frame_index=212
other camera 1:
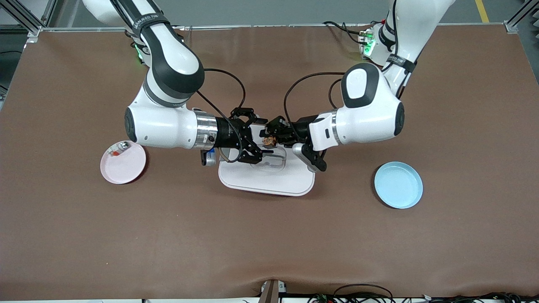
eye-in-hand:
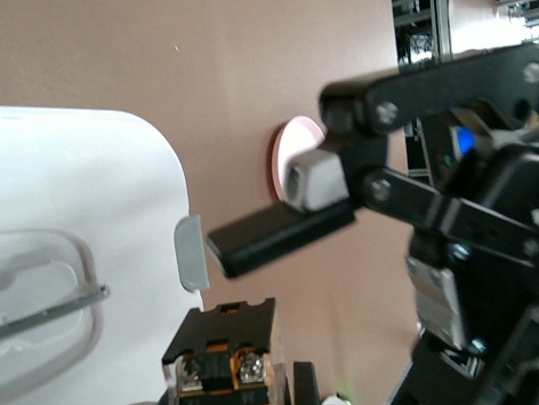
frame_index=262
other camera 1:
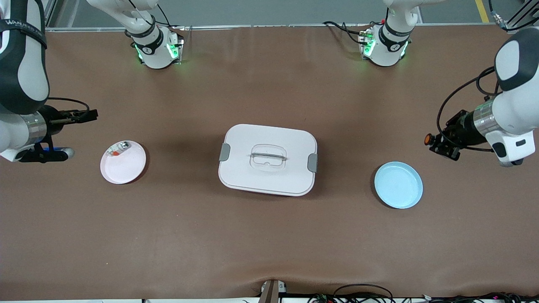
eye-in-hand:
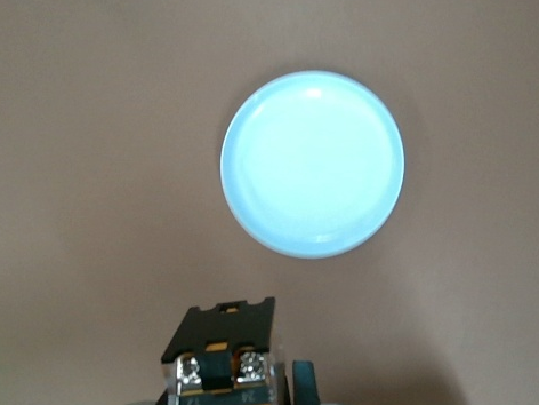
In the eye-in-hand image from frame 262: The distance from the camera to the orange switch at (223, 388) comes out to eleven centimetres.
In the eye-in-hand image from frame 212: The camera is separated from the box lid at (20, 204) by twenty-six centimetres.
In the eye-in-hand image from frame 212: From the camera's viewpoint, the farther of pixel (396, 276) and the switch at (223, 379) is pixel (396, 276).
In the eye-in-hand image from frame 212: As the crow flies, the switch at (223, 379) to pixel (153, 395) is twenty-six centimetres.
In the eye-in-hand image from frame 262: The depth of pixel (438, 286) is forty-nine centimetres.
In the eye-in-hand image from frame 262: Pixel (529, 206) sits forty-six centimetres from the camera.
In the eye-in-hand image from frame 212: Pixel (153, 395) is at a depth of thirty-four centimetres.
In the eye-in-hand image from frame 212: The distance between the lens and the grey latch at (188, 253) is thirty-six centimetres.
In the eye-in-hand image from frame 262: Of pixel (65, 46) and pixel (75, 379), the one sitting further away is pixel (75, 379).
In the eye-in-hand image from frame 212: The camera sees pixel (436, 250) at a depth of fourteen centimetres.
